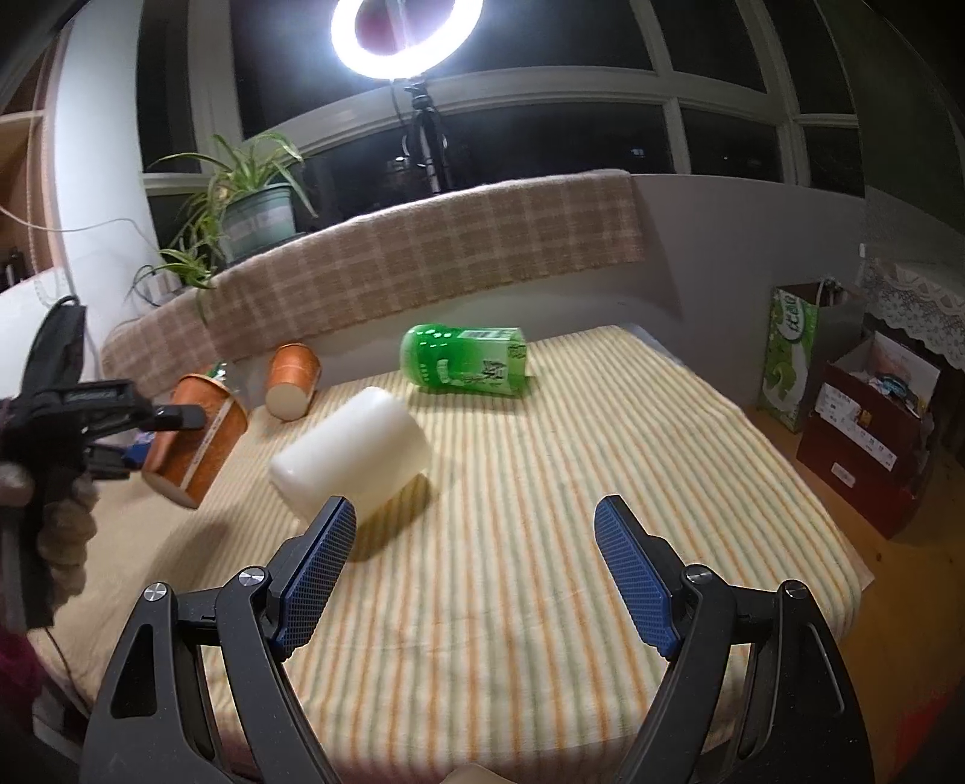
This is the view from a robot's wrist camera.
Suppose a depth-based mist overlay is applied to the picture. Which of the green plastic jar or the white cup would be hidden more by the mist? Return JSON.
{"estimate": "the green plastic jar"}

Pulled directly away from the camera, would the white cup lead the way ahead of the green plastic jar? Return JSON.
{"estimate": "no"}

